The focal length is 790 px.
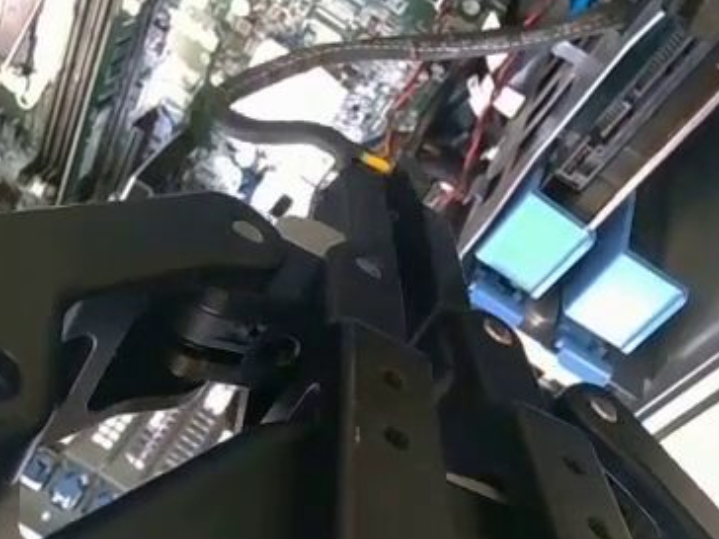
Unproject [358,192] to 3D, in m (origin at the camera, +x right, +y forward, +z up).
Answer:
(0.000, 0.149, 0.015)

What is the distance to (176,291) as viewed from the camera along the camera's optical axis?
106mm

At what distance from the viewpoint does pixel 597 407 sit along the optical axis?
0.124 metres

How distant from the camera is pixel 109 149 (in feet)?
1.333

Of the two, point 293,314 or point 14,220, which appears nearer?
point 14,220

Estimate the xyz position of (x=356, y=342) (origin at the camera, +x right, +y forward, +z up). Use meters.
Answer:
(0.000, 0.100, -0.009)

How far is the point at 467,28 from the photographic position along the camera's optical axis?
313 mm

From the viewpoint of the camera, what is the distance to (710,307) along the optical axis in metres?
0.220

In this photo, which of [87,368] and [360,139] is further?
[360,139]

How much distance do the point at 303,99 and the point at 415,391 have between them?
278 millimetres

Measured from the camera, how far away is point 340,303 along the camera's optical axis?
0.365 feet

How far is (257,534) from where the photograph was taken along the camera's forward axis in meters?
0.079

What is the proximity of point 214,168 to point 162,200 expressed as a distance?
29.8 cm

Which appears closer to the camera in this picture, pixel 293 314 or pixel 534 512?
pixel 534 512

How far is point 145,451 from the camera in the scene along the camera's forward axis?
0.441m

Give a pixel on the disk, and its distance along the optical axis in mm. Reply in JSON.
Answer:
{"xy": [664, 115], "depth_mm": 177}

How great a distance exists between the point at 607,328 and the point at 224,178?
0.245 metres

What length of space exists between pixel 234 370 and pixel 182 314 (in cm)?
1.3
